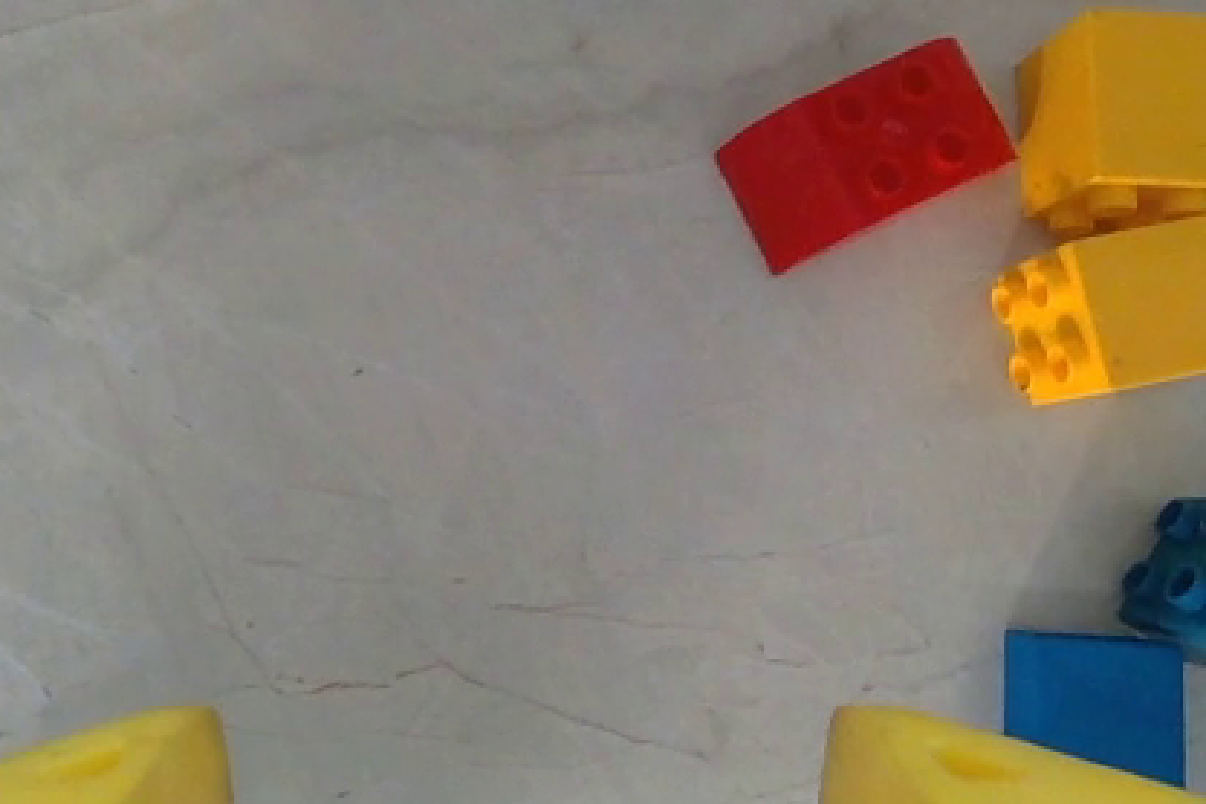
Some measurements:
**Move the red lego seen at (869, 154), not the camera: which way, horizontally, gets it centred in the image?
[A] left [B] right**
[A]

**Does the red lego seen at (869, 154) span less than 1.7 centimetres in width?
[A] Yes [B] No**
[B]

